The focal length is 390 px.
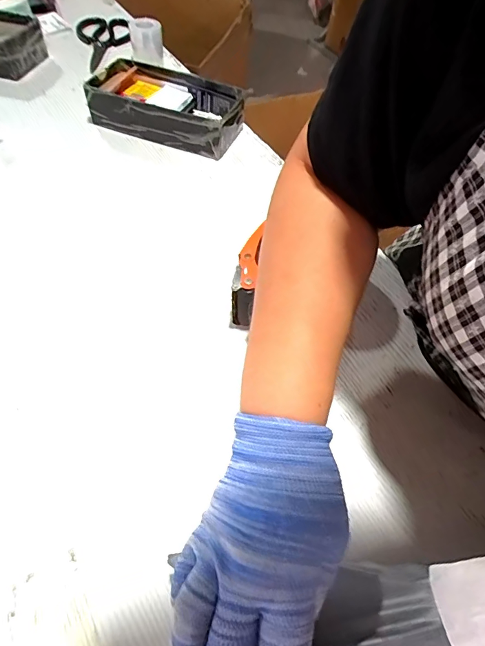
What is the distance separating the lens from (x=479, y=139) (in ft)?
0.572

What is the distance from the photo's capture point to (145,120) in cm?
55.1

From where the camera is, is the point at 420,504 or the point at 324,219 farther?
the point at 420,504

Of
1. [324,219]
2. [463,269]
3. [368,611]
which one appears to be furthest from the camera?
[324,219]

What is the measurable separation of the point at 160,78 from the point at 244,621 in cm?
67.2

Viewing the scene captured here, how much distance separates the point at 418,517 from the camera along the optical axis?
1.019 ft

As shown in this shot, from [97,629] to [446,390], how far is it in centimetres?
34.1

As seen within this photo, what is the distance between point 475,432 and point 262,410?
22.9 cm

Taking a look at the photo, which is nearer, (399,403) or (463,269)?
(463,269)

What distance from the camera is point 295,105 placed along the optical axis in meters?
1.136

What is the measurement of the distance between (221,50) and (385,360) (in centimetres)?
139.2

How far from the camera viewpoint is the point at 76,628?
259mm

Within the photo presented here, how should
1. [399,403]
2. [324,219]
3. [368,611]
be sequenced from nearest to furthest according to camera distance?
[368,611] → [324,219] → [399,403]

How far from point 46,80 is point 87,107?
175 millimetres

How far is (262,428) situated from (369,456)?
0.148 meters

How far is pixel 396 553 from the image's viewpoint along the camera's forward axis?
294 millimetres

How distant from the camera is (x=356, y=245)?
281 millimetres

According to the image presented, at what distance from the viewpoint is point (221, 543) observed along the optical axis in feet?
0.729

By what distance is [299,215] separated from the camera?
0.282 meters

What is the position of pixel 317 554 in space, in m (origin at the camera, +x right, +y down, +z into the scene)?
(0.039, 0.121, 0.204)

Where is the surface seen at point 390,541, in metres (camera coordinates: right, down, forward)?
(0.113, 0.167, 0.300)

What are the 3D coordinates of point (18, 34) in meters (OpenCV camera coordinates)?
(-0.380, -0.490, 0.666)

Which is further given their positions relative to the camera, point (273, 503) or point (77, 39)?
point (77, 39)
